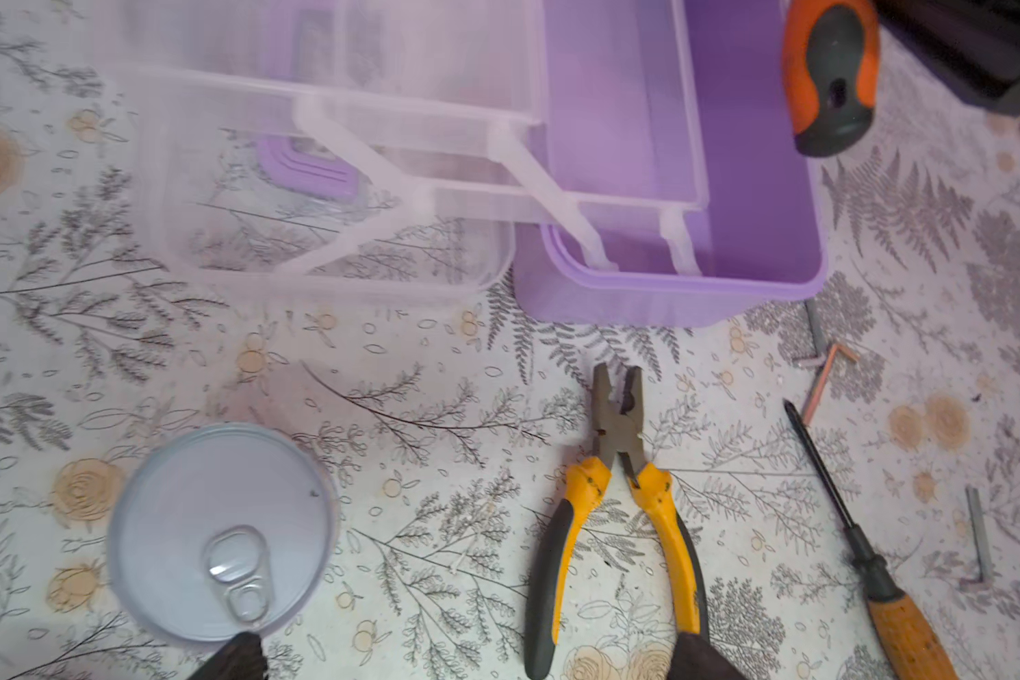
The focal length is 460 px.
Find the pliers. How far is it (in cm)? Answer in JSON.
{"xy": [619, 425], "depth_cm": 25.9}
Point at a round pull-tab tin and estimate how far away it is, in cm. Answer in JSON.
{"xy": [222, 537], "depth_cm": 16.6}
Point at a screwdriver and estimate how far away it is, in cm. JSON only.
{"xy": [920, 662], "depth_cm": 26.9}
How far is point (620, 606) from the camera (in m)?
0.26
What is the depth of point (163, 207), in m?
0.24
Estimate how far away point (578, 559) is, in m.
0.26
